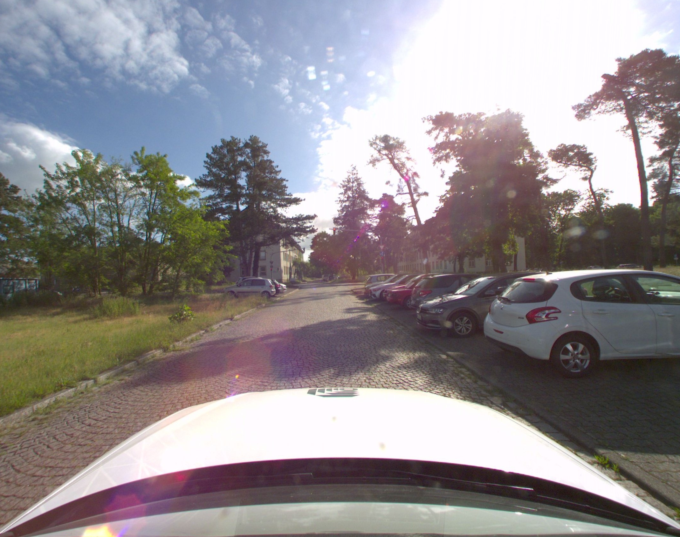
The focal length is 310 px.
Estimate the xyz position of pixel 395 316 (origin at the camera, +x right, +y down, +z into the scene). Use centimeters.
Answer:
(194, 171, 1113)

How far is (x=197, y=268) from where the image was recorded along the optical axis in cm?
1944

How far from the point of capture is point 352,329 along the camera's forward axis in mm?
8548

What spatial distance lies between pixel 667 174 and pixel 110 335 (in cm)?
6534

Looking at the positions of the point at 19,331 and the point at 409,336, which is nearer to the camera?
the point at 409,336

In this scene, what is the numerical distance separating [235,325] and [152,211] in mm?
14812

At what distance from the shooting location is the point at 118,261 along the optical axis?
20541 millimetres

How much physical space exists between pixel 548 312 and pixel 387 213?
58317 mm

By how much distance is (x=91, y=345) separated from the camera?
21.0ft

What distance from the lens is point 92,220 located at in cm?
2070

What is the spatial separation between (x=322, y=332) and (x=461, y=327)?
3416mm

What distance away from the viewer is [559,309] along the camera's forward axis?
15.1ft

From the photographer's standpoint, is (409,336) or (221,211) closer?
(409,336)

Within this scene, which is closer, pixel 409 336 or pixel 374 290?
pixel 409 336

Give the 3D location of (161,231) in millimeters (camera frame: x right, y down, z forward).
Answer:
(-11010, -2241, 18456)

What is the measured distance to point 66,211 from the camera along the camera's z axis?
1893 cm

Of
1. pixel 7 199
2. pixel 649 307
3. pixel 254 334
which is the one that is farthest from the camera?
pixel 7 199

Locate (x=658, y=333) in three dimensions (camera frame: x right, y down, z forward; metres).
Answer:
(4.49, 0.91, 4.54)

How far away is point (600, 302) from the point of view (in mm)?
4611

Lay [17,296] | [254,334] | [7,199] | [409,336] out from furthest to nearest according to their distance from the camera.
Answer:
[7,199] > [17,296] > [254,334] > [409,336]

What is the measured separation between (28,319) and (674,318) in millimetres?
19193

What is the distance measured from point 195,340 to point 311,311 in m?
5.60

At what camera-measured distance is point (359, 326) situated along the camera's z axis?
9045 millimetres
